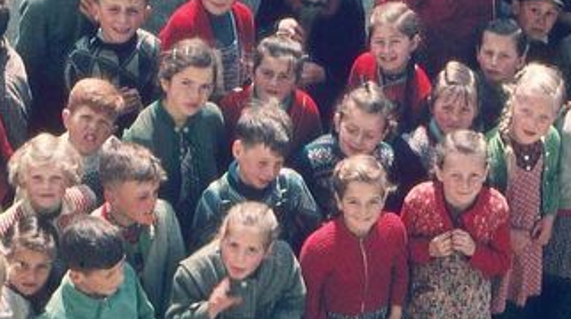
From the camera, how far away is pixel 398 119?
590cm

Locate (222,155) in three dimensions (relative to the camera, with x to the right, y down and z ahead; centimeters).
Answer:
(-27, -2, 568)

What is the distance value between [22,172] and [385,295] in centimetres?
154

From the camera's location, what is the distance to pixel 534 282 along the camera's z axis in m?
5.89

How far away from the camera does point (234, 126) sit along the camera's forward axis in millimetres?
5679

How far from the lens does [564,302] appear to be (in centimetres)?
625

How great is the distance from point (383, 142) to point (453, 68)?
0.45m

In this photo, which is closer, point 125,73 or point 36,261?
point 36,261

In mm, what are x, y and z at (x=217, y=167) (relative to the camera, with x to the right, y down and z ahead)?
(-292, 34, 5648)

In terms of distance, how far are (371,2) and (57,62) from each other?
3.18 meters

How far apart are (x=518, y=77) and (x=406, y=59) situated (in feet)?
1.74

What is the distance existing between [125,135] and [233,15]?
3.12ft

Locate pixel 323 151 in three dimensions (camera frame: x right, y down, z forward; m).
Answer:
(0.16, -0.03, 5.55)

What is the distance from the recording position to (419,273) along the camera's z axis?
18.0 feet

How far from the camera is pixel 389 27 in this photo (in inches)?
225

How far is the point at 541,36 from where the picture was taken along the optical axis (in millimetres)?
6305

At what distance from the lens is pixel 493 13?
21.0 feet

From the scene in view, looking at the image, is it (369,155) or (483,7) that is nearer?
(369,155)

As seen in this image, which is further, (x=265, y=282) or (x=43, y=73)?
(x=43, y=73)

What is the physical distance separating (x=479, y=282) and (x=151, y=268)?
4.58 ft

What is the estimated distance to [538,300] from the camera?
621 cm
